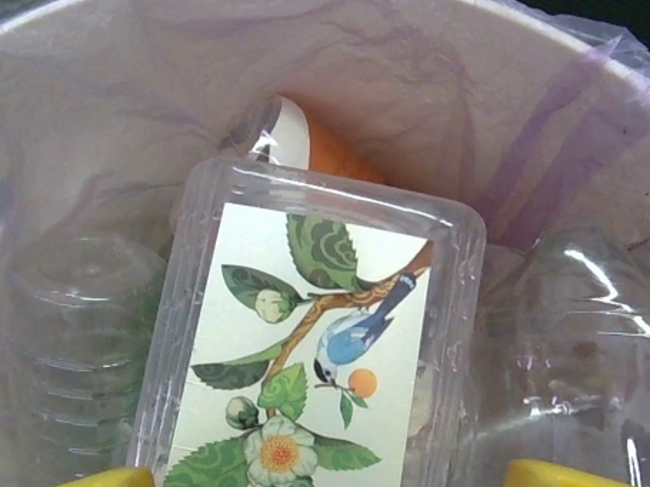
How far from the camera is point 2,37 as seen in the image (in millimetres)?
142

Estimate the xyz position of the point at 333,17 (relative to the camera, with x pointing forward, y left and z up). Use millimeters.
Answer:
(149, -2, 58)

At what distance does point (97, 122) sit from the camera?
6.69 inches

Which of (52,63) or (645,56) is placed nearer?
(645,56)

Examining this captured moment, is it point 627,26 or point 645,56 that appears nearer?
point 645,56

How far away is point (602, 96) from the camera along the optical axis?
0.442 feet

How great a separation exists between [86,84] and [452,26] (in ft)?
0.330

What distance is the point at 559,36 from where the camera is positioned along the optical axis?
131 millimetres

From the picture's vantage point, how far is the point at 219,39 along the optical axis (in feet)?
0.517

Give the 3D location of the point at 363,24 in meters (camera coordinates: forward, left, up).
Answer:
(0.149, -0.010, 0.057)

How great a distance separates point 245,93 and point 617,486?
0.147 metres

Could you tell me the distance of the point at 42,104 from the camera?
0.157m

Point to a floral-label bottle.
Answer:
[310, 410]

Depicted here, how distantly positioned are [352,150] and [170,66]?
6.3 cm

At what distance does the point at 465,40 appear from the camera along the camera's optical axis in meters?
0.144

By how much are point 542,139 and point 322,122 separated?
0.222ft

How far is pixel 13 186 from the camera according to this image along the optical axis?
0.554ft

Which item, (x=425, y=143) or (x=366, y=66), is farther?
(x=425, y=143)
